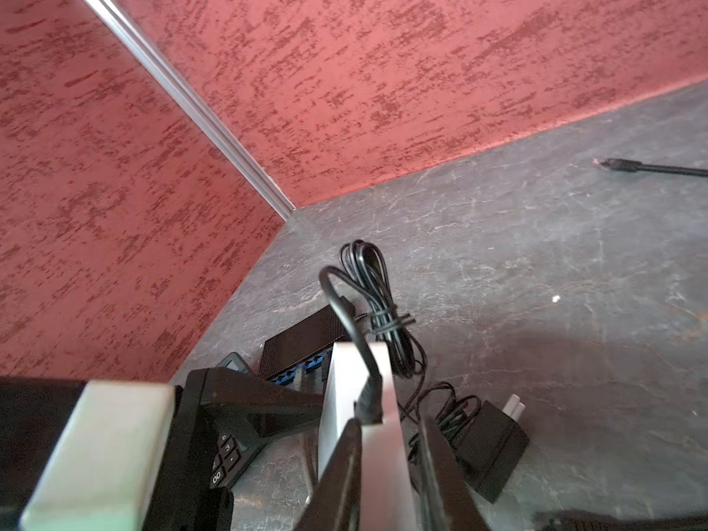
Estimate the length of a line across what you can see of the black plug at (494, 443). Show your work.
True size: about 4.0 cm
Opposite edges: (467, 428), (519, 458)
Apparent size = sqrt((519 - 467)^2 + (458 - 428)^2) = 60 px
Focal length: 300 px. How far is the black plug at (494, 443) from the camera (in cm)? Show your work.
Depth = focal length * true size / apparent size = 300 * 4.0 / 60 = 20.0 cm
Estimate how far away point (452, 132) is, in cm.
53.1
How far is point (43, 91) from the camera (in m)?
0.527
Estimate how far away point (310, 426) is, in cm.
18.5
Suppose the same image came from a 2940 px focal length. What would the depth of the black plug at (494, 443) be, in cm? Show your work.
Depth = focal length * true size / apparent size = 2940 * 4.0 / 60 = 196.0 cm
